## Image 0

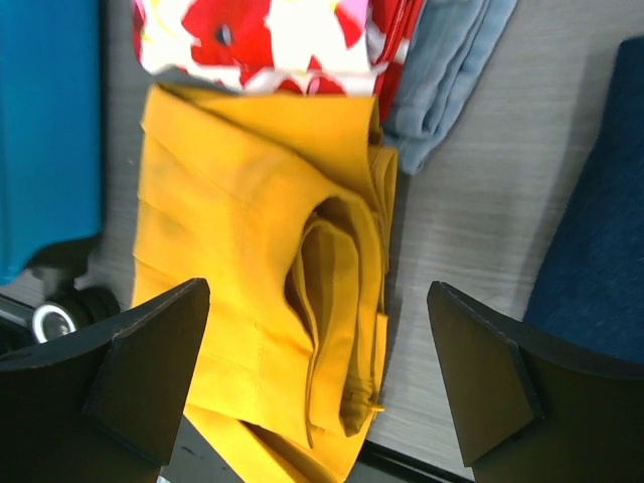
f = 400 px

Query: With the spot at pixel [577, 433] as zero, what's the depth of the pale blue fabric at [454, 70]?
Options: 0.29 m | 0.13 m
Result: 0.13 m
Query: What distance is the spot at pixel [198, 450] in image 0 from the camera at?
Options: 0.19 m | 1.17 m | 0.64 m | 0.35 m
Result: 0.35 m
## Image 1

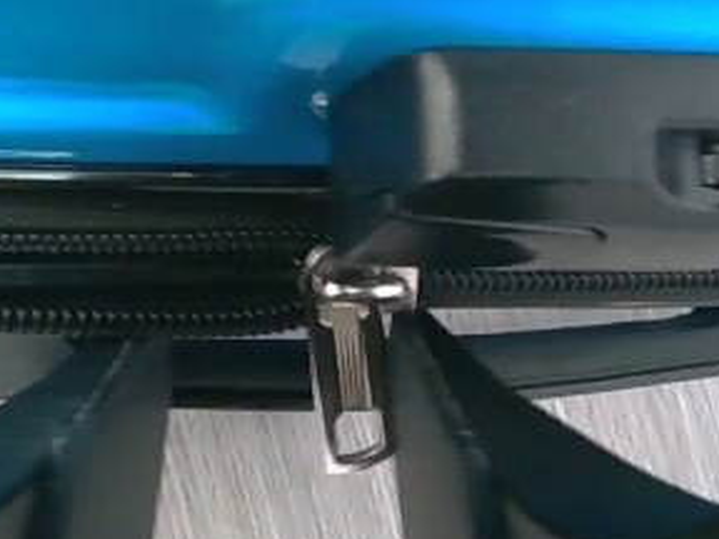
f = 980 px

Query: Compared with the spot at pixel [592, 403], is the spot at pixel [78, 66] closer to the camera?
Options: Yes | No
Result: Yes
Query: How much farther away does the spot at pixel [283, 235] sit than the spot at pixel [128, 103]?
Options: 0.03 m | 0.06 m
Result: 0.03 m
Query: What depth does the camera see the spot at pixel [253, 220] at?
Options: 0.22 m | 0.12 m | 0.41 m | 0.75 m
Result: 0.12 m
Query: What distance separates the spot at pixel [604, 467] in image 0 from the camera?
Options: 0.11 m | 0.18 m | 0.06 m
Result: 0.06 m
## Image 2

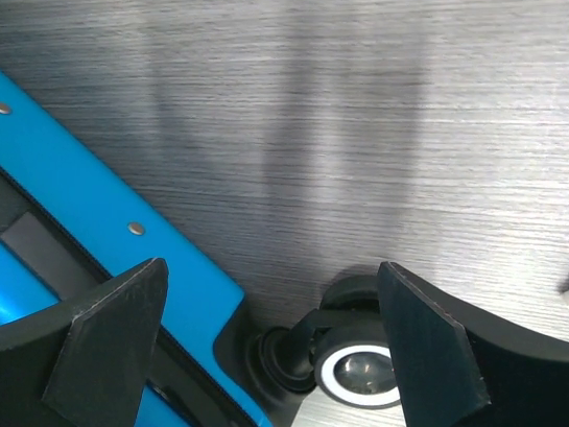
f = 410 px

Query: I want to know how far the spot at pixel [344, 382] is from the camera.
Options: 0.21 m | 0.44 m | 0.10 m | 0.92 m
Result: 0.21 m
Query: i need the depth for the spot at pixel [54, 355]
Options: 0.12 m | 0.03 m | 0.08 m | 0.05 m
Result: 0.08 m
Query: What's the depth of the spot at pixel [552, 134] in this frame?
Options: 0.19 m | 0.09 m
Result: 0.19 m
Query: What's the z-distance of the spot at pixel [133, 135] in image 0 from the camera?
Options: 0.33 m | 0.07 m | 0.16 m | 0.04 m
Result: 0.33 m
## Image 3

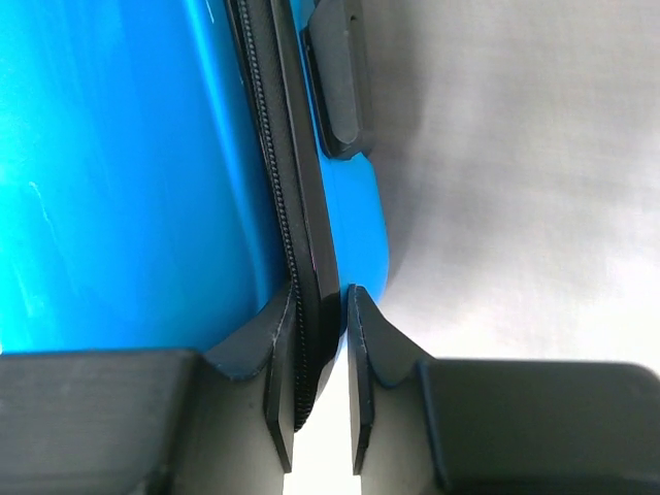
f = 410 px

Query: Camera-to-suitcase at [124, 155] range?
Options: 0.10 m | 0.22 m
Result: 0.10 m
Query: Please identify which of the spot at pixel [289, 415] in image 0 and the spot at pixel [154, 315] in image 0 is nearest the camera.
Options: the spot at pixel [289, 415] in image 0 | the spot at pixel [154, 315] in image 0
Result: the spot at pixel [154, 315] in image 0
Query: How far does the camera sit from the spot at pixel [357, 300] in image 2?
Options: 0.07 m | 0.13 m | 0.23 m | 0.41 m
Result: 0.23 m
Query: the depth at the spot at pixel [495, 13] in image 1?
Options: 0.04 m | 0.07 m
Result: 0.07 m
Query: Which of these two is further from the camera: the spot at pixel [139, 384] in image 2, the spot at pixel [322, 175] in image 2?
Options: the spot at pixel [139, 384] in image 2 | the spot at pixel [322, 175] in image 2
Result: the spot at pixel [322, 175] in image 2
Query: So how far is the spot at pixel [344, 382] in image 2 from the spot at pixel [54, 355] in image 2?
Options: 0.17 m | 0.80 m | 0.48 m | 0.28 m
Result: 0.17 m
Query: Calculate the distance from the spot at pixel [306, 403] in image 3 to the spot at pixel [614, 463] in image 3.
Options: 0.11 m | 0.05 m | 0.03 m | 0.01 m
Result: 0.11 m
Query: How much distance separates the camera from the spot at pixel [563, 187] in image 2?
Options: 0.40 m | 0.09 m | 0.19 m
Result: 0.19 m
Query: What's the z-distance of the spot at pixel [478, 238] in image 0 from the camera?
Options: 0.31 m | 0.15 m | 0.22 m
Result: 0.22 m
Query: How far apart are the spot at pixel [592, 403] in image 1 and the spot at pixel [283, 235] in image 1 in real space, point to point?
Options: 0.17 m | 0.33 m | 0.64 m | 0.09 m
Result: 0.17 m
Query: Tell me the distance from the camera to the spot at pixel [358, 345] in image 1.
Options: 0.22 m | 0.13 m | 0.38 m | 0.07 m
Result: 0.13 m
